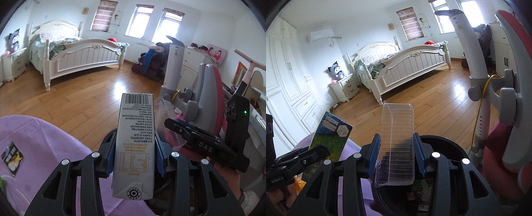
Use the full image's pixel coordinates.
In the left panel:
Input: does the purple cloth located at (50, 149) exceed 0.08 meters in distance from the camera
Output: yes
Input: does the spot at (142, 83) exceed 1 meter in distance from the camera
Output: yes
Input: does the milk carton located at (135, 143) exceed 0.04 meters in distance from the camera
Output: yes
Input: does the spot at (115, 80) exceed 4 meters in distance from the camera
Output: no
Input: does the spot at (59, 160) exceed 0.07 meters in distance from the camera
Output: yes
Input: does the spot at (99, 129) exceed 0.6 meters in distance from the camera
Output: yes
